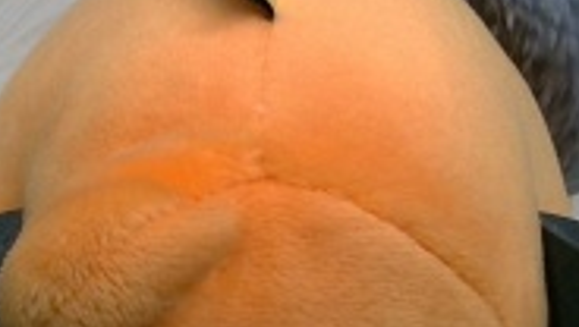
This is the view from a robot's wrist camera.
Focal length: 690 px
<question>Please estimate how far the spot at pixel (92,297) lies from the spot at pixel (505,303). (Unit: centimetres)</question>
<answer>4.3cm</answer>
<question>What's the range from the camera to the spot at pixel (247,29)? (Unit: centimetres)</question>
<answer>7.5cm</answer>
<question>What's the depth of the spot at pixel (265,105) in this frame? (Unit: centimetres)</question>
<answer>6.9cm</answer>
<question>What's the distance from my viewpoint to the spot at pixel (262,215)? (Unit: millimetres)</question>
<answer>65mm</answer>
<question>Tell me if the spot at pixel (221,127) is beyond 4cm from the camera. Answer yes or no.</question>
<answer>Yes</answer>
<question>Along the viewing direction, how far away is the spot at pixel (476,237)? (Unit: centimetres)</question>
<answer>7.3cm</answer>
